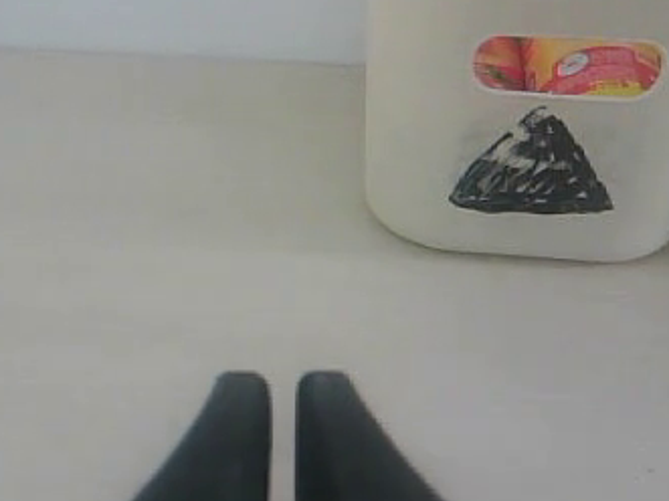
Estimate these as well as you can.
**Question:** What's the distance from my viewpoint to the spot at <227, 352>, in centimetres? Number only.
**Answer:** 42.3

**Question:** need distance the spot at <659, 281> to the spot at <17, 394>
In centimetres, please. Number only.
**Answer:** 29.9

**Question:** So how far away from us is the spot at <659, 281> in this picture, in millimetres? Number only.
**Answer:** 485

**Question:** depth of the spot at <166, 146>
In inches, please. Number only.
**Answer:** 22.5

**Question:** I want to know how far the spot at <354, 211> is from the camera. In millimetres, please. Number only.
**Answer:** 524

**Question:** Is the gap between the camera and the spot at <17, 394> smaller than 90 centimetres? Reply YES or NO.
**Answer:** YES

